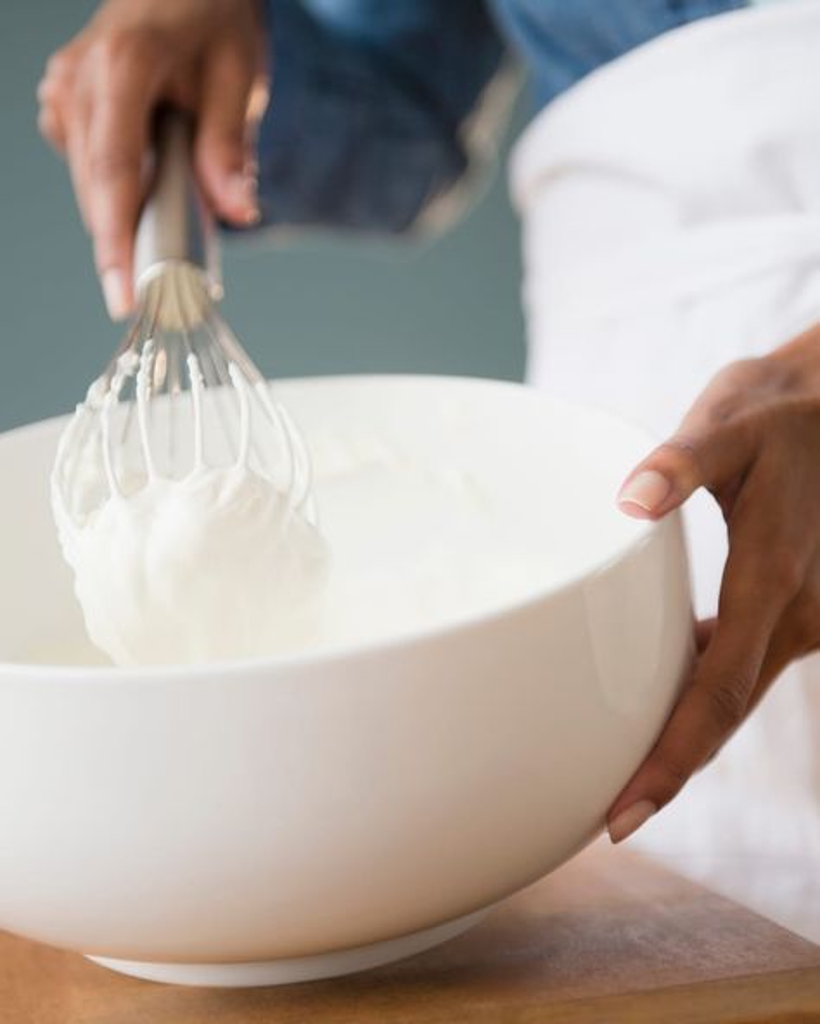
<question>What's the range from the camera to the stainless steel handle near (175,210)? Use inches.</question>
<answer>Roughly 33 in</answer>
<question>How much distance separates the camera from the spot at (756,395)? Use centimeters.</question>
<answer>Roughly 70 cm</answer>
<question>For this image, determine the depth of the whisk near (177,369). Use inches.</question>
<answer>Roughly 31 in</answer>
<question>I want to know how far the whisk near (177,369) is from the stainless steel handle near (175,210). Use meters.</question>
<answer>Roughly 0.08 m</answer>
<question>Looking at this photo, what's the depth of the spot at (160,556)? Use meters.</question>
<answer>Roughly 0.68 m</answer>
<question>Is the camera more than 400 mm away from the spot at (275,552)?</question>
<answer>Yes</answer>
